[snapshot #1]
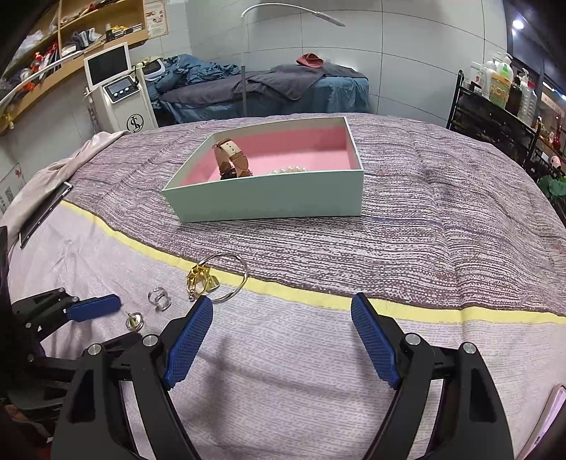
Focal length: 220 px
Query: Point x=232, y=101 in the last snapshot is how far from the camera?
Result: 889 millimetres
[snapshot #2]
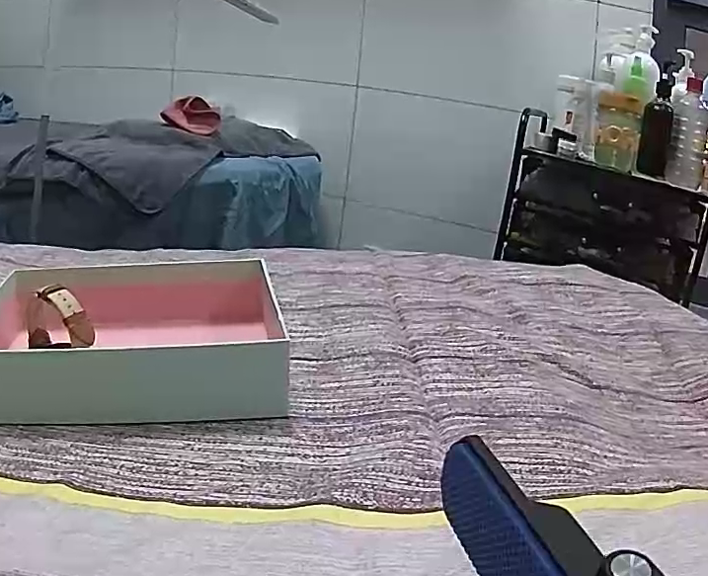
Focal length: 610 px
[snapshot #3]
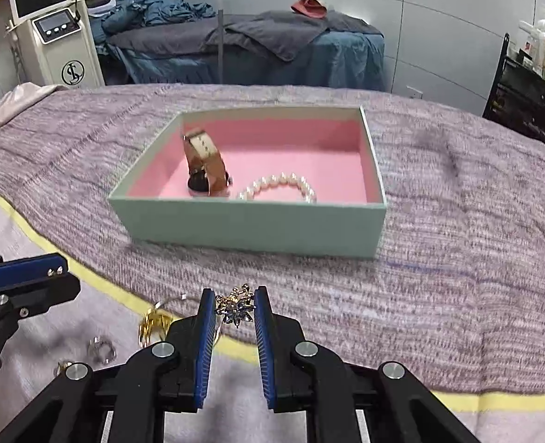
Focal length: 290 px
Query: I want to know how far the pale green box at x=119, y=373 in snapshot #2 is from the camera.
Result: 307 millimetres
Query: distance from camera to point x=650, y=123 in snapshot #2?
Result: 885 millimetres
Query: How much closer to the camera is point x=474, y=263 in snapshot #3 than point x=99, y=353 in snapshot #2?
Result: 125 millimetres
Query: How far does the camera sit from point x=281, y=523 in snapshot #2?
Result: 253 millimetres
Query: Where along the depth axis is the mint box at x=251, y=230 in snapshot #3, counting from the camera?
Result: 188 millimetres
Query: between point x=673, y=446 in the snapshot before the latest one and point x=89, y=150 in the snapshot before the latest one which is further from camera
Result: Point x=89, y=150 in the snapshot before the latest one
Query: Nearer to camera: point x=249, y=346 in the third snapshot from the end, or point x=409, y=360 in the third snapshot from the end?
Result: Point x=409, y=360 in the third snapshot from the end
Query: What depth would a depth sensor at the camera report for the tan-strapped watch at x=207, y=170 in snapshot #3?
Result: 225 millimetres
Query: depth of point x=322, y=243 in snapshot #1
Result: 178 millimetres
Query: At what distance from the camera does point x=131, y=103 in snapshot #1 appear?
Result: 950 millimetres
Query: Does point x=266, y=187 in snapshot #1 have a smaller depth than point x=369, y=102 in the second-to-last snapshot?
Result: Yes
